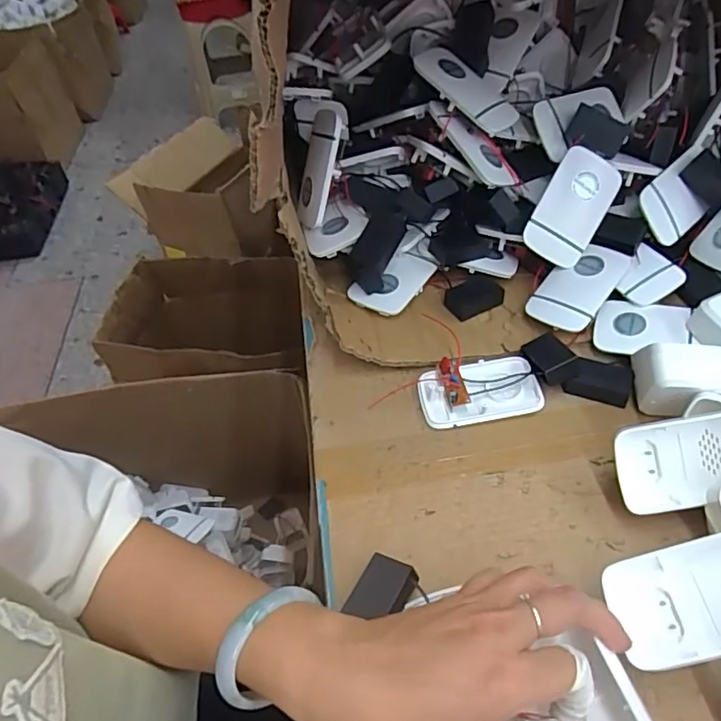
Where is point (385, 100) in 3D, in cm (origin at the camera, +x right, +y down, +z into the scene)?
(3.0, -25.9, 55.7)

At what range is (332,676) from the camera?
24.9 centimetres

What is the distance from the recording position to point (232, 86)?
2.40 m

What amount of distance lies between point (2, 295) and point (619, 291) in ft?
6.37

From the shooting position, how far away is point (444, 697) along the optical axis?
23.1cm

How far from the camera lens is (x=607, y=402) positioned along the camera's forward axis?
0.42 metres

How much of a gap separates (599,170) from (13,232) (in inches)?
78.67

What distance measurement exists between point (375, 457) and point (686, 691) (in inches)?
9.49

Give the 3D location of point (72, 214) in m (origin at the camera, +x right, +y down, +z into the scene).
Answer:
(-1.000, -0.513, 2.092)

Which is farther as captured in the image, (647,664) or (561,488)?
(561,488)

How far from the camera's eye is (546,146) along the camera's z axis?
485mm

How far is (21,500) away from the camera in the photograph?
29.8 centimetres

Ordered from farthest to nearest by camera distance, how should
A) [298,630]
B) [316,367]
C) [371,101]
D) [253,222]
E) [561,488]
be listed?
[253,222]
[371,101]
[316,367]
[561,488]
[298,630]

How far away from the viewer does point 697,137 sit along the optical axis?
0.49 metres

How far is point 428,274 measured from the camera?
514 mm

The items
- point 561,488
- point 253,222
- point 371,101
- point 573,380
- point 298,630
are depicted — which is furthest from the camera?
point 253,222

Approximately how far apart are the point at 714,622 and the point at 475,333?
28.2 cm

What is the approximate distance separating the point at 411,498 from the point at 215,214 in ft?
4.08

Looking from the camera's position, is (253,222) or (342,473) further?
(253,222)

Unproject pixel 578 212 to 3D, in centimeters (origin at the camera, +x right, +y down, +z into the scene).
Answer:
(19.6, -13.0, 47.1)

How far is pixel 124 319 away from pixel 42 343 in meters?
0.64

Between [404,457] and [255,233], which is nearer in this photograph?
[404,457]

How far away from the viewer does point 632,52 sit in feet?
1.78
